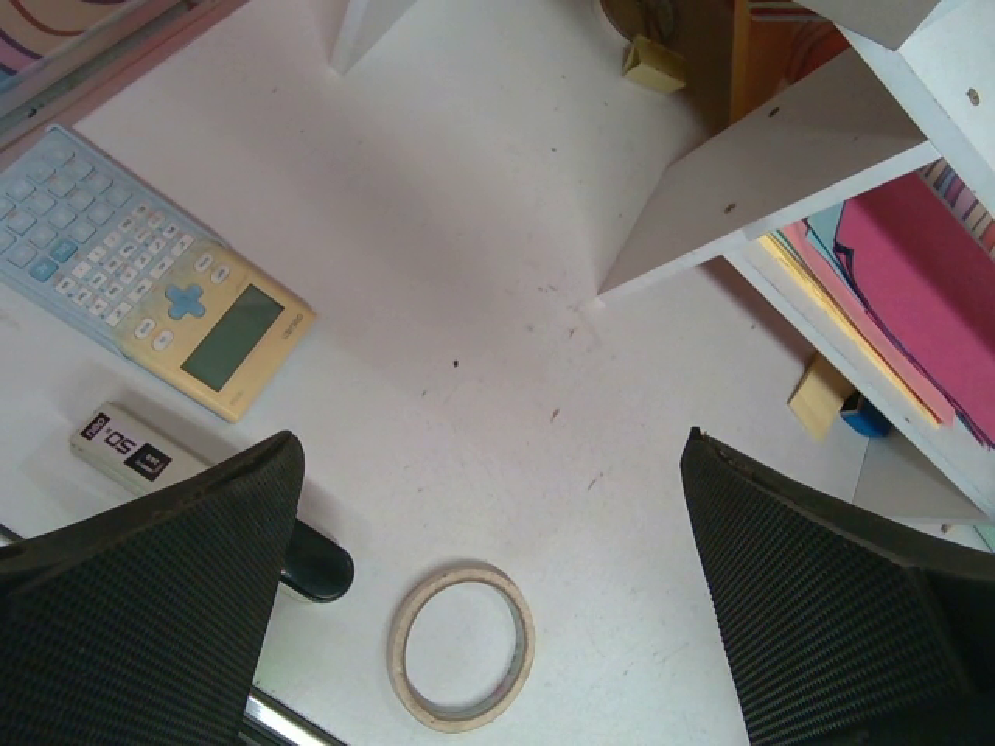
the calculator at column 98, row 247 distance from fingertips (centimeters): 26.8
the tape roll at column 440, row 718 depth (centimeters): 35.1
end effector lateral offset to the tape roll (centimeters): left: 3.1
